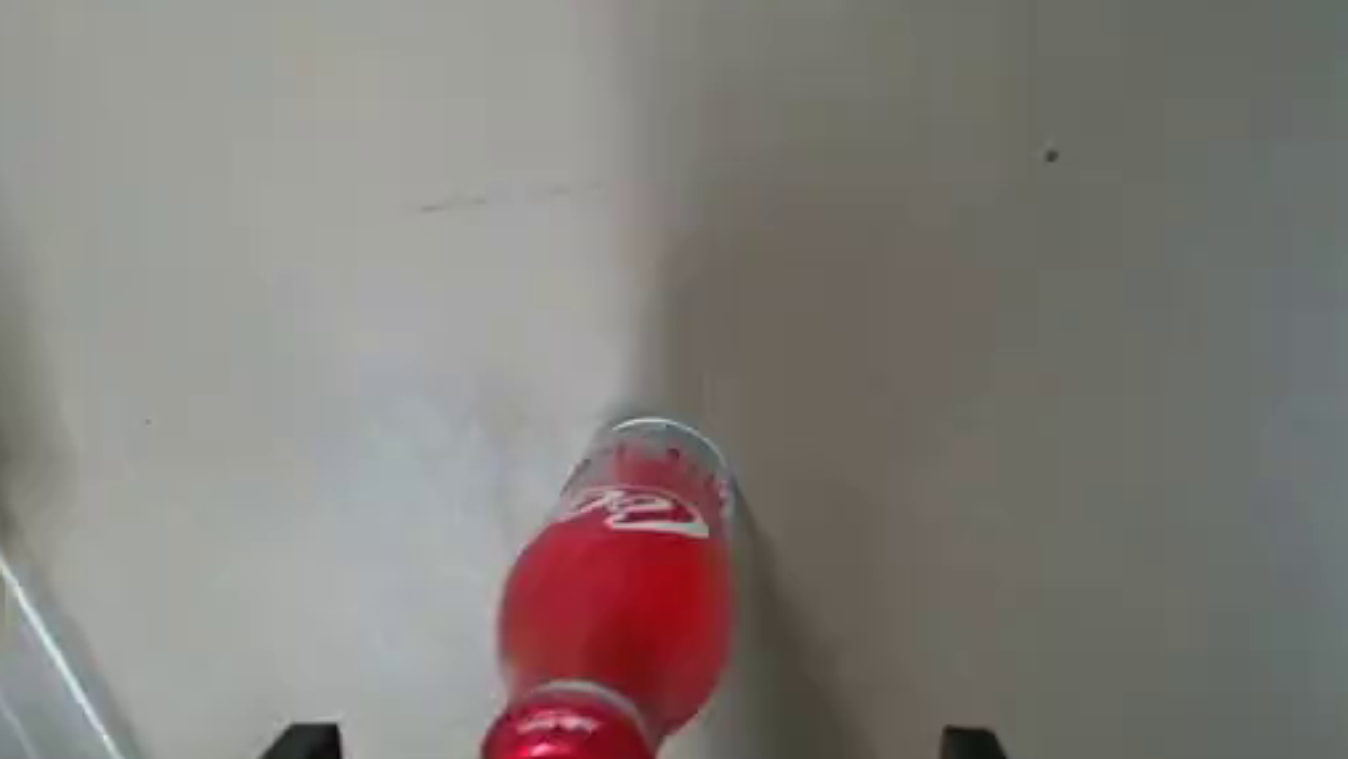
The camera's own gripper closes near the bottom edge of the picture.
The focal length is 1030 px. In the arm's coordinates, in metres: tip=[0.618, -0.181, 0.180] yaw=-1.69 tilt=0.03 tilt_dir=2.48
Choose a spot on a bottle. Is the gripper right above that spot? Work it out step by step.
Bottle: at (619, 595)
Spot straight below the gripper: (652, 717)
Gap right in the image ~ -0.010 m
Gap up in the image ~ 0.006 m
Image right, in the arm's axes = (cos(yaw), sin(yaw)) = (cos(-1.69), sin(-1.69)) = (-0.119, -0.993)
Image up, in the arm's axes = (-sin(yaw), cos(yaw)) = (0.993, -0.119)
Move = gap right * image right + gap up * image up = -0.010 * (-0.119, -0.993) + 0.006 * (0.993, -0.119) = (0.007, 0.009) m
New position = tip + move = (0.618, -0.181) + (0.007, 0.009) = (0.625, -0.172) m
Distance to move = sqrt(0.007**2 + 0.009**2) = 0.011 m
Lined up (within 0.02 m)? 0.011 < 0.02, so yes
